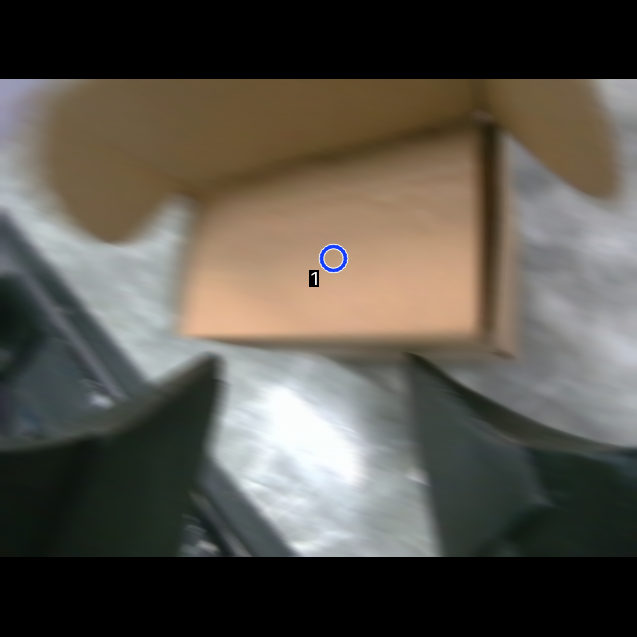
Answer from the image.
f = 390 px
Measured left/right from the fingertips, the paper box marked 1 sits 8 millimeters to the right.
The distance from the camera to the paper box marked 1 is 124 millimeters.
